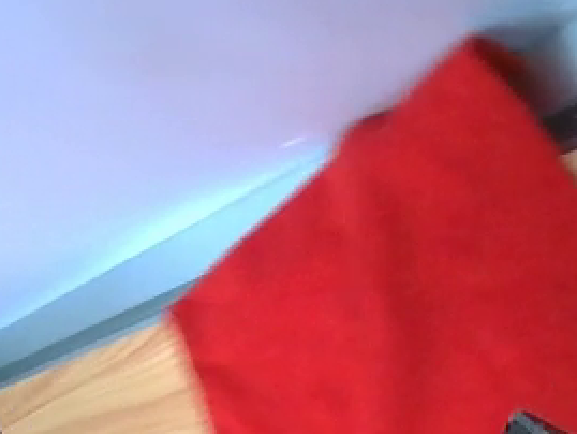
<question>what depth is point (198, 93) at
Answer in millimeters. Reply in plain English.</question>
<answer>The depth of point (198, 93) is 211 mm.</answer>
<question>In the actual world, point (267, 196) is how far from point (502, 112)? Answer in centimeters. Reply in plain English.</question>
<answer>The distance separating point (267, 196) and point (502, 112) is roughly 10.0 cm.</answer>
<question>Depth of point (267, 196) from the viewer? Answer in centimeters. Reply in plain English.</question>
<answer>Seen from the camera, point (267, 196) lies at a depth of 29.4 cm.</answer>
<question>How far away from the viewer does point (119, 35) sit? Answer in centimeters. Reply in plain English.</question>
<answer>The distance from the camera to point (119, 35) is 17.6 cm.</answer>
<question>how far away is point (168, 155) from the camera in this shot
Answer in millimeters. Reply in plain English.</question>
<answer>Along the camera's viewing axis, point (168, 155) is 247 mm out.</answer>
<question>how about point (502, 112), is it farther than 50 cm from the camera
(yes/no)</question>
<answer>no</answer>
